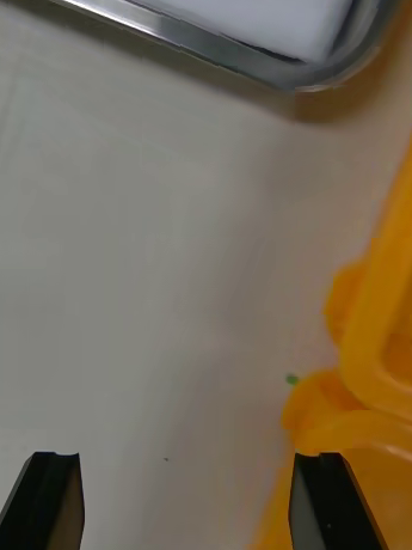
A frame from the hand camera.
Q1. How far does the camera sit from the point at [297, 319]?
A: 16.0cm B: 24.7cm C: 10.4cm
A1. B

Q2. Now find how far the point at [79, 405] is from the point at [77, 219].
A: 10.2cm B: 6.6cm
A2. A

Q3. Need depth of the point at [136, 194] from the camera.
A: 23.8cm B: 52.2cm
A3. A

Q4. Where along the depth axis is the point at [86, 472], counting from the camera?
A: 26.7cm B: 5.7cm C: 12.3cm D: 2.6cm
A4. A

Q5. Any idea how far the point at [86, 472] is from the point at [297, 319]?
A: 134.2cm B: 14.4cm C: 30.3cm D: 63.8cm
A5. B

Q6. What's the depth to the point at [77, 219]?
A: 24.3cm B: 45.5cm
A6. A

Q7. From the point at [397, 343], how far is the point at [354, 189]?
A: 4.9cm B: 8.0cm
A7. B

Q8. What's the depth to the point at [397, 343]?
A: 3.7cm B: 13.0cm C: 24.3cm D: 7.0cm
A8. C

